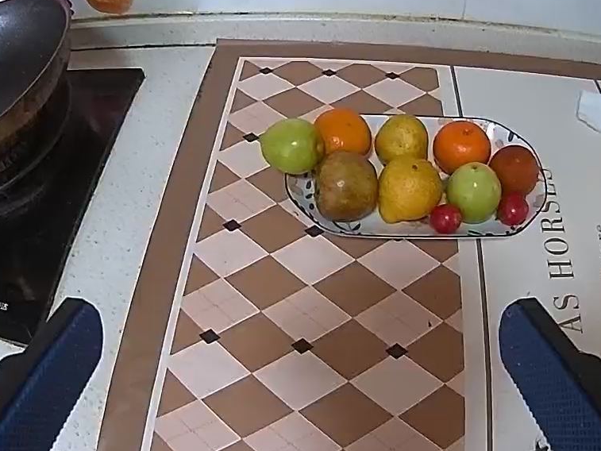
Ignore everything else; how wide is the dull yellow round fruit at (411,187)?
(A) 0.6 inches (B) 1.2 inches (C) 0.3 inches (D) 2.4 inches
Answer: (D) 2.4 inches
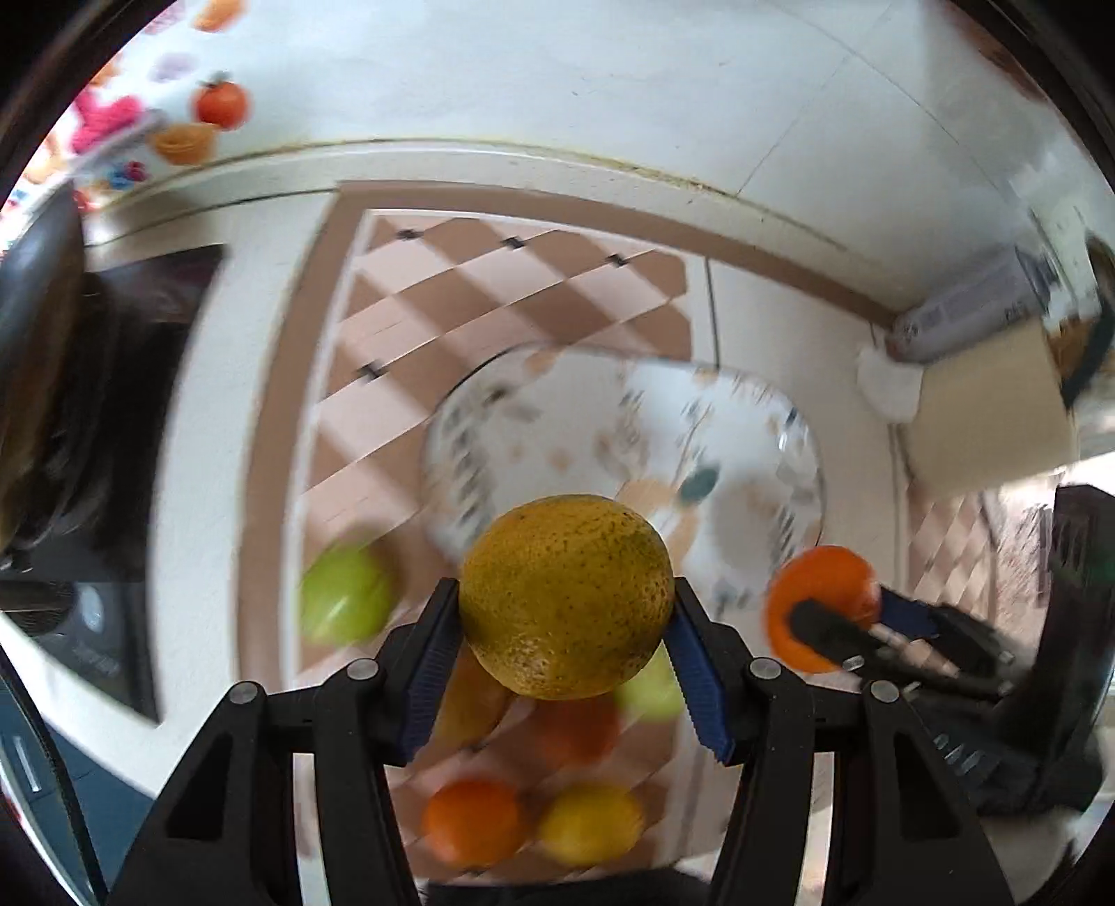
Ignore everything else; how wide is the yellow fruit at (566,583)?
(A) 2.2 inches (B) 1.1 inches (C) 4.4 inches
Answer: (A) 2.2 inches
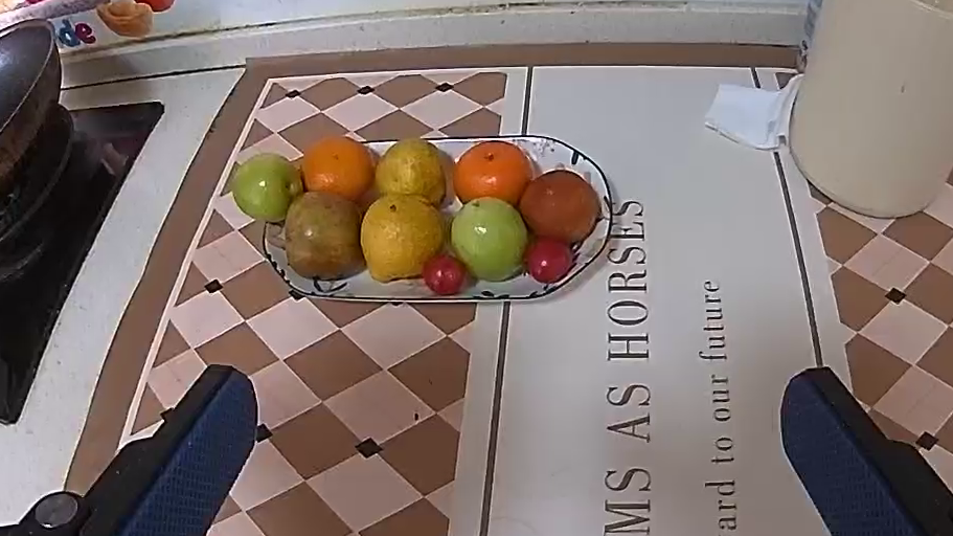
Ignore everything else; how wide is the brownish fruit at (559,206)?
(A) 0.3 inches (B) 0.5 inches (C) 2.1 inches (D) 1.1 inches
Answer: (C) 2.1 inches
